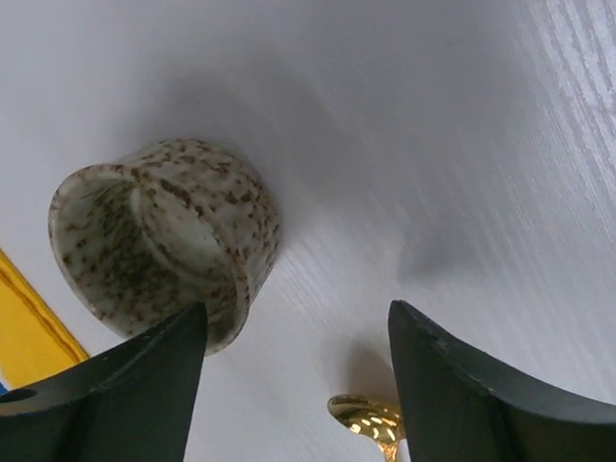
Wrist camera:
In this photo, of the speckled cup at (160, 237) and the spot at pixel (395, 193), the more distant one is the speckled cup at (160, 237).
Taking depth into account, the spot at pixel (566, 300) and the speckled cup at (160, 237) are 14.8 centimeters apart.
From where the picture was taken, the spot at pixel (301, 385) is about 20.3 centimeters away.
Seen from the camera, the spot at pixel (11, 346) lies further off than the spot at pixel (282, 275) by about 9.0 centimeters.
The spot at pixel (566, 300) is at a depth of 14.4 centimeters.
